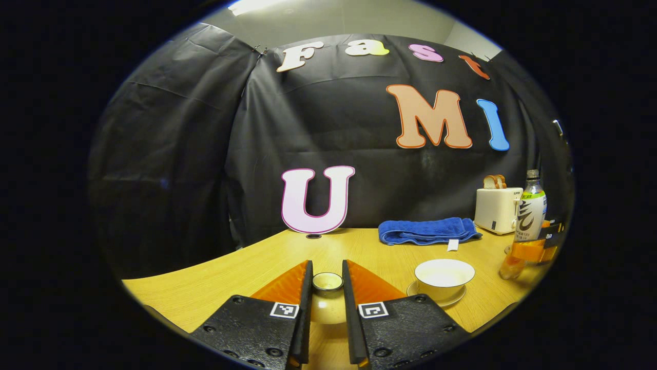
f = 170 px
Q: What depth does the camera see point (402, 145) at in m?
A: 0.579
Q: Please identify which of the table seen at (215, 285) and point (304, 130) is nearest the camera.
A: table seen at (215, 285)
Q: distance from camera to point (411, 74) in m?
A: 0.526
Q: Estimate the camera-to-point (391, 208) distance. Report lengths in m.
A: 0.620
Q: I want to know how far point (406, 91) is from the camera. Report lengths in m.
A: 0.539
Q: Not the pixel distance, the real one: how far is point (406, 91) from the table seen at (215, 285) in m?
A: 0.901
